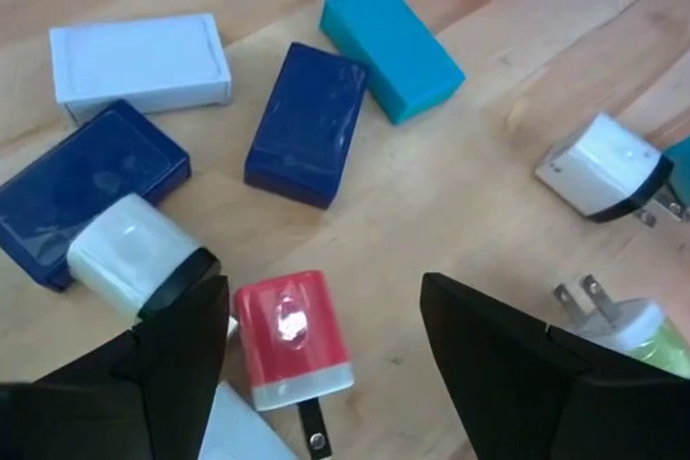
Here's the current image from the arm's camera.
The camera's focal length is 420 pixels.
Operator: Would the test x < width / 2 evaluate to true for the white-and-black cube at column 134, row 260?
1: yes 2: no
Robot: 1: yes
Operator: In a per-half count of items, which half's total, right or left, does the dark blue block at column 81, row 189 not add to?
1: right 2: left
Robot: 1: right
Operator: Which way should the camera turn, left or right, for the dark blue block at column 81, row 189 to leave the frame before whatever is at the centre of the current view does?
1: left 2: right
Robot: 2: right
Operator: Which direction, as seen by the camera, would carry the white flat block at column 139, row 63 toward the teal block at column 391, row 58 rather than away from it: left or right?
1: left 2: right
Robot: 2: right
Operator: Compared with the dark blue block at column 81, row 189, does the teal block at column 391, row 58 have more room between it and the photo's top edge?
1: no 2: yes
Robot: 1: no
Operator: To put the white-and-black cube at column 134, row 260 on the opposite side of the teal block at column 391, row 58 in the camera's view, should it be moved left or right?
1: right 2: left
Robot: 1: right
